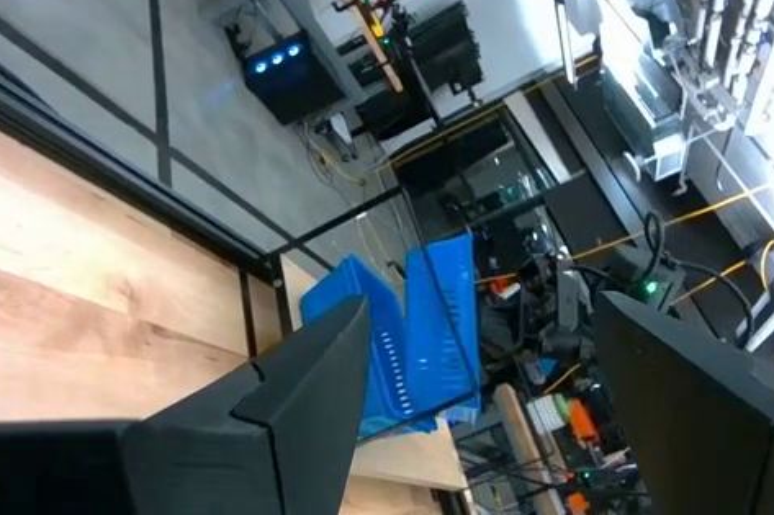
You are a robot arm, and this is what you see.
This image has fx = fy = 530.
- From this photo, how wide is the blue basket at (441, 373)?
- 52 mm.
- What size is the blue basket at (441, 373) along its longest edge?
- 118 mm.
